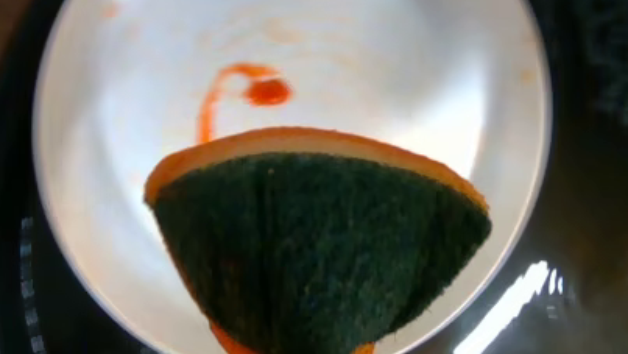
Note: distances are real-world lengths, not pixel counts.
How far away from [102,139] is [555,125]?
19.2 cm

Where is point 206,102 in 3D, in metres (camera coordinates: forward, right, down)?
(0.186, -0.039, -0.027)

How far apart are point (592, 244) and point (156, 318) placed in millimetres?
210

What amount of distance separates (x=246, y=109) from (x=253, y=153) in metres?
0.12

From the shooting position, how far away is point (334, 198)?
0.07 meters

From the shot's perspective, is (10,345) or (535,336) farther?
(535,336)

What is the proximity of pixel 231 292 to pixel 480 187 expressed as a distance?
0.552 feet

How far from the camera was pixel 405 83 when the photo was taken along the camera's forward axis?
0.670ft

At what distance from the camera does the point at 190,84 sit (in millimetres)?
183

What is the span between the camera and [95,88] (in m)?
0.16

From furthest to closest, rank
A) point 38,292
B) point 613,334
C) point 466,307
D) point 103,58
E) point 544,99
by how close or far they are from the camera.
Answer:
point 613,334, point 466,307, point 544,99, point 38,292, point 103,58

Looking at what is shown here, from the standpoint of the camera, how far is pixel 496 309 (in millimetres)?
245

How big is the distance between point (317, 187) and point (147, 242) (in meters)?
0.12

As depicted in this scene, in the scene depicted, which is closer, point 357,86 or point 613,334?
point 357,86

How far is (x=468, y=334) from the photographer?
244mm

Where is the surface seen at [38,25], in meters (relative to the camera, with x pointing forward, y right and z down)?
(0.157, -0.085, -0.046)

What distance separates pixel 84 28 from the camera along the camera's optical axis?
158 mm

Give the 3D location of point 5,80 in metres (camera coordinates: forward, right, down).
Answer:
(0.156, -0.095, -0.030)

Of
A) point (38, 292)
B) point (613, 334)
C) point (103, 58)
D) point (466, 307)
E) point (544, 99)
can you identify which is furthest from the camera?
point (613, 334)

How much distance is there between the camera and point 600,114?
0.24 metres

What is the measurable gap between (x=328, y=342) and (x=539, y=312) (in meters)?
0.21

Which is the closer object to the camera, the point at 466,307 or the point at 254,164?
the point at 254,164

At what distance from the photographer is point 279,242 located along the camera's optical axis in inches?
2.85
